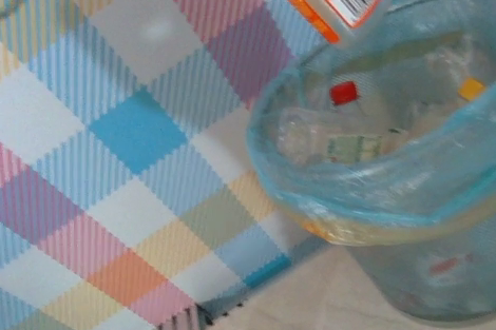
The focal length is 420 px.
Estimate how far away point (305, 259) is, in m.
0.669
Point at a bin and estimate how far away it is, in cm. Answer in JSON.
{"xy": [436, 253], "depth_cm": 37.3}
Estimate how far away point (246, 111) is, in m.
0.554
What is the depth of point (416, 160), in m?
0.273
